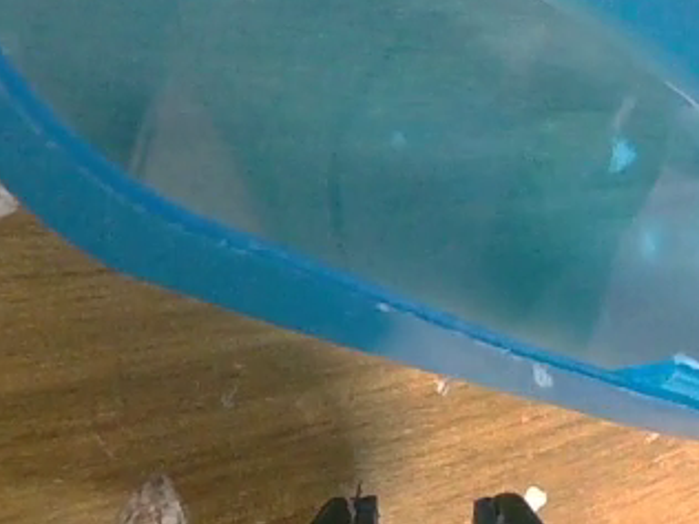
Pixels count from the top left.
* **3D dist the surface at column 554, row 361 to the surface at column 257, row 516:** 45 mm
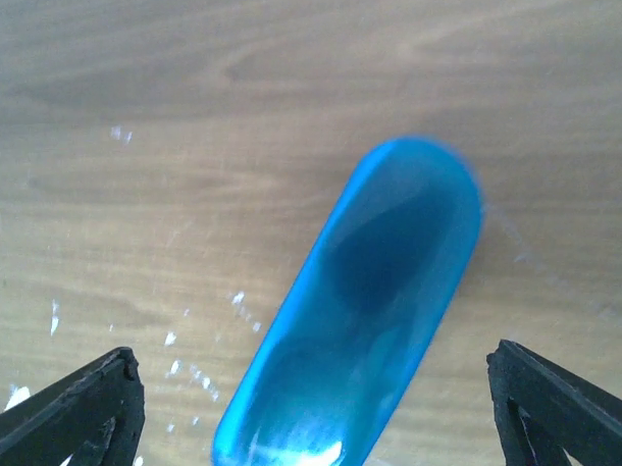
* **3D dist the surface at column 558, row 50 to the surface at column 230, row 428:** 215 mm
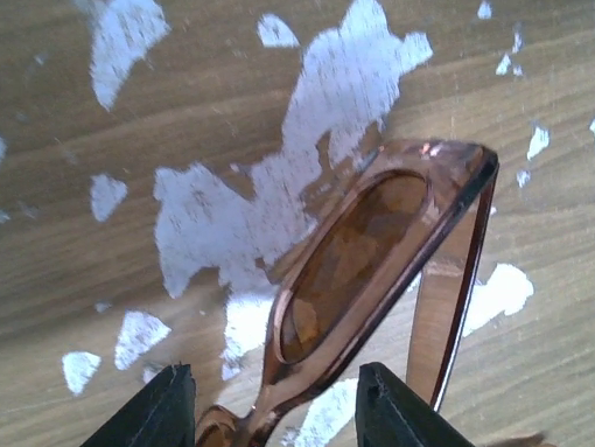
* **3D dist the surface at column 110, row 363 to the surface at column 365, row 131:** 92 mm
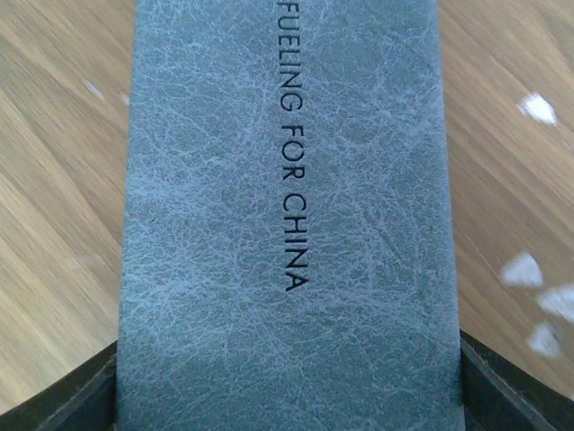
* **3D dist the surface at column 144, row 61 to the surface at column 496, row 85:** 105 mm
